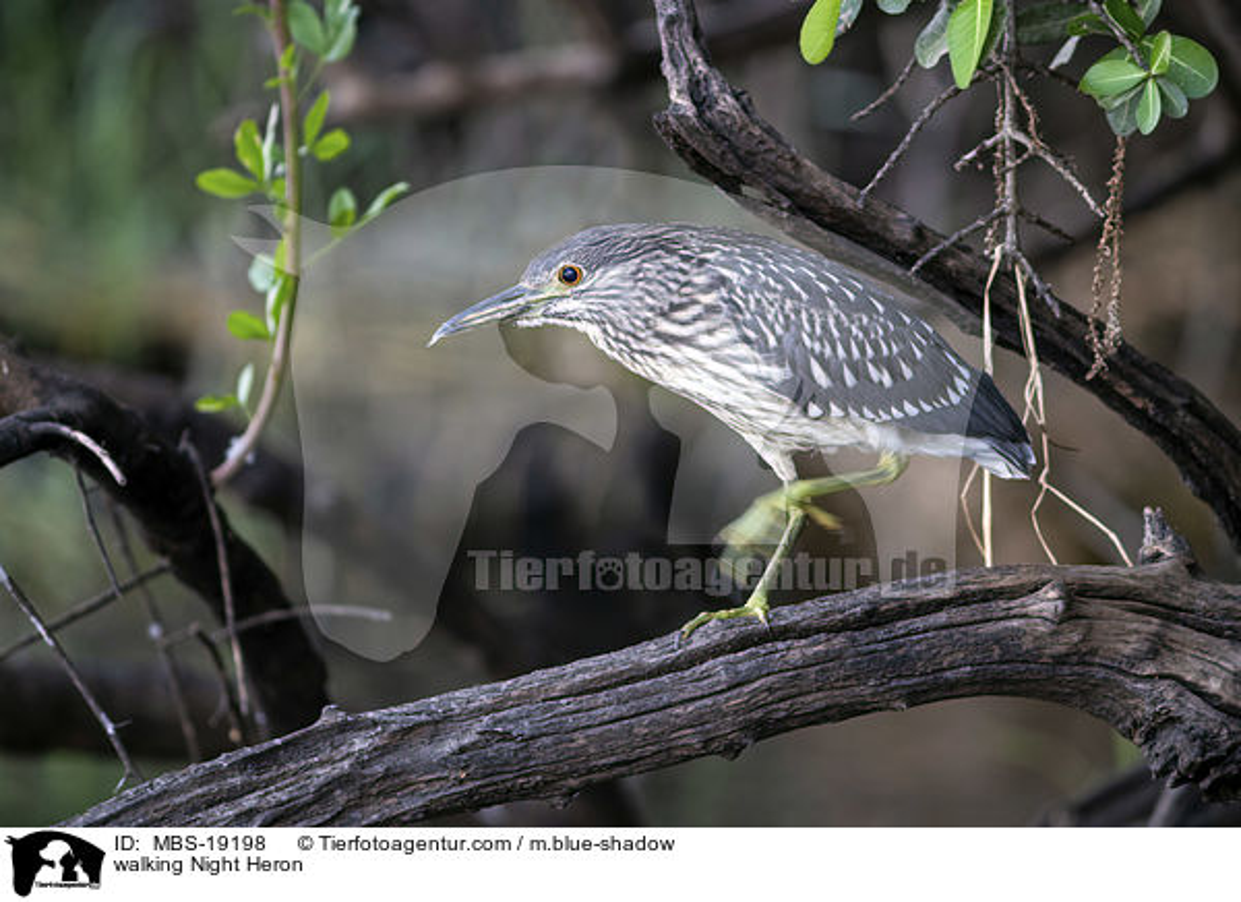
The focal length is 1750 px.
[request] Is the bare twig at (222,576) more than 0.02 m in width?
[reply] No
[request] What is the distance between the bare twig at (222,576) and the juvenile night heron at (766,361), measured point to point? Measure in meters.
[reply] 0.49
